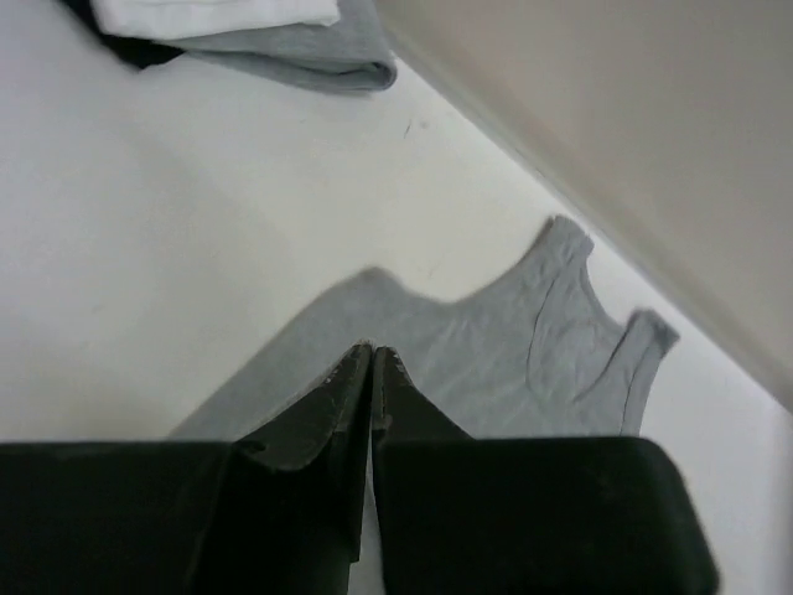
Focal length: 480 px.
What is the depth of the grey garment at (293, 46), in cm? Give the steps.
Actual span ≈ 15.1 cm
Endpoints: (190, 50), (387, 44)
Span in pixels = √((387 − 190)² + (50 − 44)²) = 197 px
Depth = focal length × actual span ÷ span in pixels = 480 × 15.1 ÷ 197 = 36.8 cm
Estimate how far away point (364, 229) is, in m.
0.39
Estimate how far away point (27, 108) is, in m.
0.30
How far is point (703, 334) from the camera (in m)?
0.57
